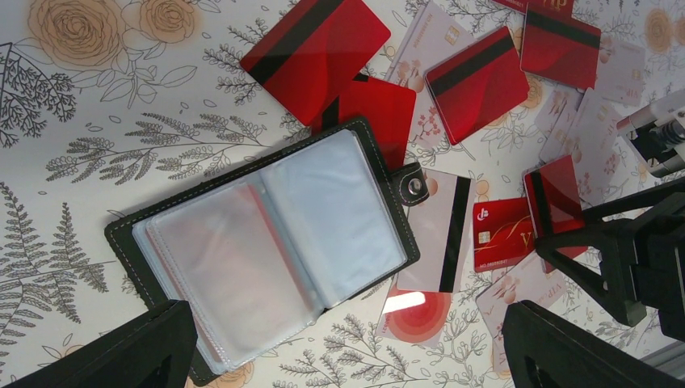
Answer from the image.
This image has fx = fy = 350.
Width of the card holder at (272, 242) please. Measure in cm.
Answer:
10.0 centimeters or so.
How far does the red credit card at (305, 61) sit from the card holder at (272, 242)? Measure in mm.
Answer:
About 109 millimeters, straight-line.
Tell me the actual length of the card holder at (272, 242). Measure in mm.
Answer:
Best guess, 148 millimeters.
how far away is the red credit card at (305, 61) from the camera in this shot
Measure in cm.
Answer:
I'd estimate 21.0 centimeters.
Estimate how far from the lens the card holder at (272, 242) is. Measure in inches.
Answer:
Close to 7.8 inches.
